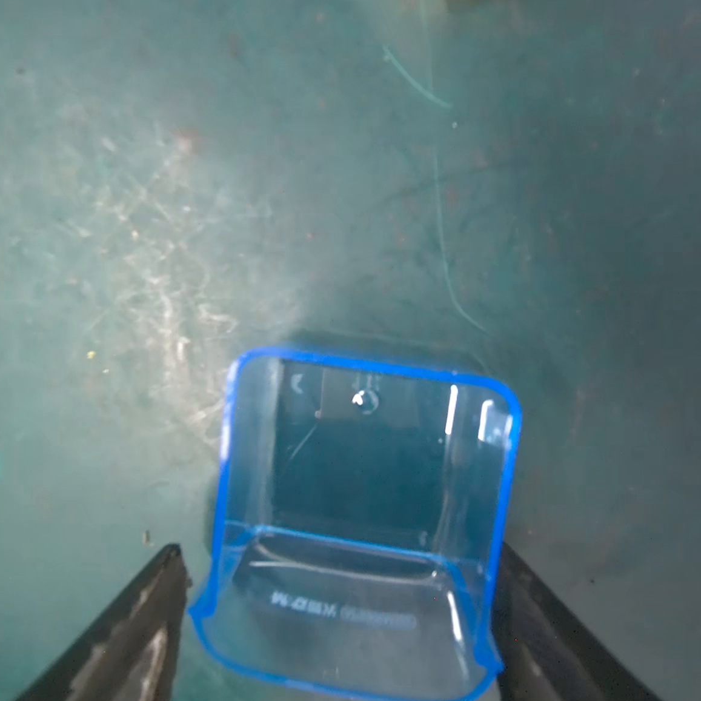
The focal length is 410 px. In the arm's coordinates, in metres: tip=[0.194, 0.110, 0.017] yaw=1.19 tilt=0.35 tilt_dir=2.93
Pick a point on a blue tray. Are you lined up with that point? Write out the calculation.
Blue tray: pixel (362, 484)
Where the gripper would land: (330, 552)
Error right in the image ≈ 0.008 m
Error up in the image ≈ 0.016 m
Image right, in the arm's axes = (cos(yaw), sin(yaw)) = (cos(1.19), sin(1.19)) = (0.372, 0.928)
Image up, in the arm's axes = (-sin(yaw), cos(yaw)) = (-0.928, 0.372)
Move = error right × image right + error up × image up = 0.008 × (0.372, 0.928) + 0.016 × (-0.928, 0.372) = (-0.012, 0.013) m
New position = tip + move = (0.194, 0.110) + (-0.012, 0.013) = (0.182, 0.123) m
Length of the move = √((-0.012)² + 0.013²) = 0.018 m
Lined up (within 0.02 m)? 0.018 < 0.02, so yes
